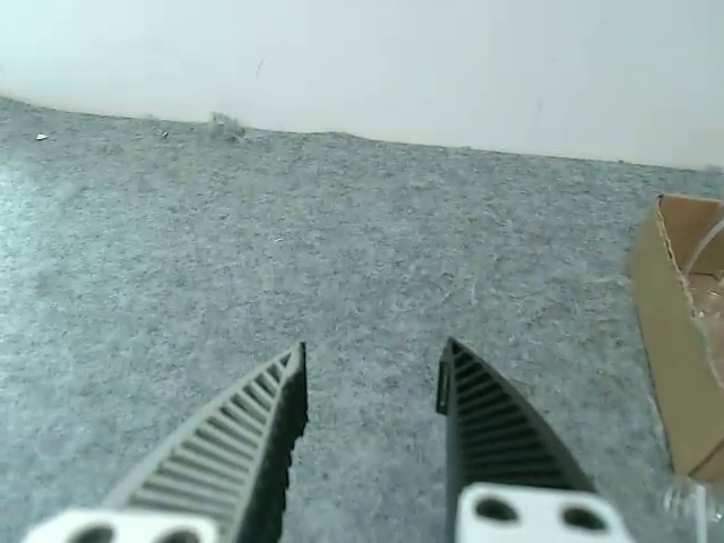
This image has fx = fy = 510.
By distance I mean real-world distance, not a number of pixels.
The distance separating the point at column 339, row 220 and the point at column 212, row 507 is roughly 11.4 in.
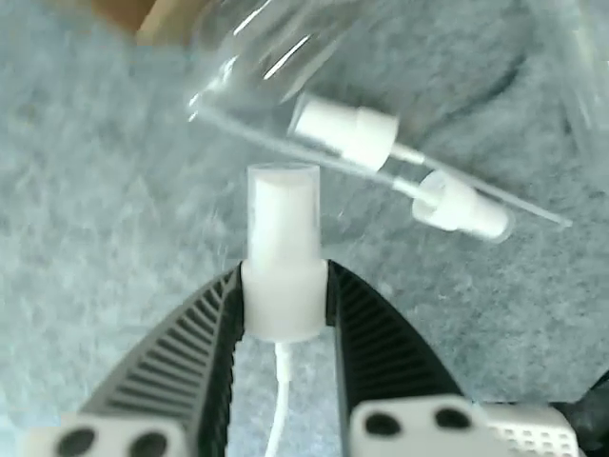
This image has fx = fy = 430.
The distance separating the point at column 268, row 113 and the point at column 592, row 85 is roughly 5.6 in.
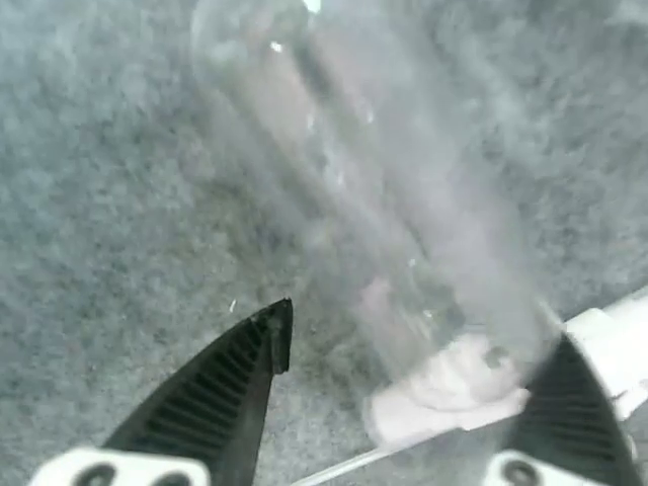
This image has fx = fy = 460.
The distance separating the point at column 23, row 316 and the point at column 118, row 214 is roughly 1.7 in.
